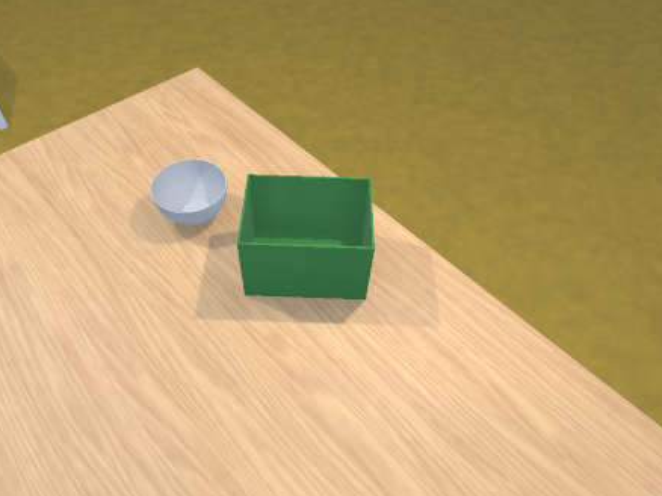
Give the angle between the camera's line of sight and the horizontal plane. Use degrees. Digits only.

51

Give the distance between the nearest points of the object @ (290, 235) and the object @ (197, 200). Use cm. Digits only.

4.8

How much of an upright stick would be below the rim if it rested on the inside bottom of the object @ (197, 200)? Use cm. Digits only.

6.3

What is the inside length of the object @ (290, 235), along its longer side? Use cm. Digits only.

18.3

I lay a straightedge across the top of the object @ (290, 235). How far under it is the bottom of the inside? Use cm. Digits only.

12.4

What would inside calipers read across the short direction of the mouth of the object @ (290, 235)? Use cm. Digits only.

13.2

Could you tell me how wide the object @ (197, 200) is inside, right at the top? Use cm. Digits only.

12.3

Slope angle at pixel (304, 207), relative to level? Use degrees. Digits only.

90

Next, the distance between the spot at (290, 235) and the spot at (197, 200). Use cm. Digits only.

18.7

